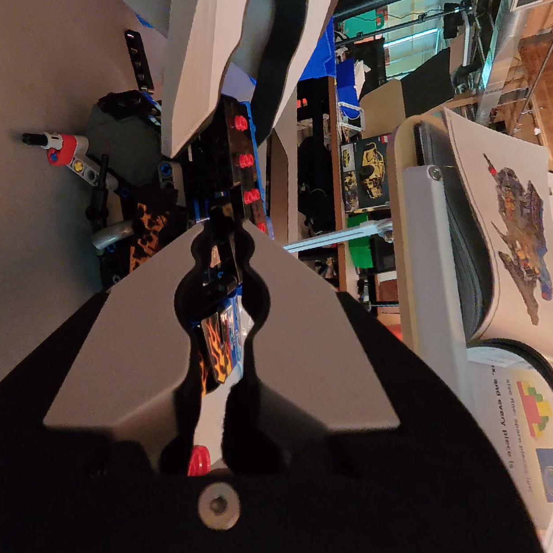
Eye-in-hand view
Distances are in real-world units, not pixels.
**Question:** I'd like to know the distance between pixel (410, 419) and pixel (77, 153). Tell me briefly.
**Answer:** 0.161 m or so.

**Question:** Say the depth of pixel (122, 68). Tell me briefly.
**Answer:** 0.207 m from the camera.

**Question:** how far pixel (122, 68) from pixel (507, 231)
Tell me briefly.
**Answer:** Close to 0.281 m.

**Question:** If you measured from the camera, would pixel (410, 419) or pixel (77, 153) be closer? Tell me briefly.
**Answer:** Pixel (410, 419), by the look of it.

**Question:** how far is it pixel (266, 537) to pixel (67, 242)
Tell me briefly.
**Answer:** They're about 0.161 m apart.

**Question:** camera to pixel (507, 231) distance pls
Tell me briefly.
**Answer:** That's 0.276 m.

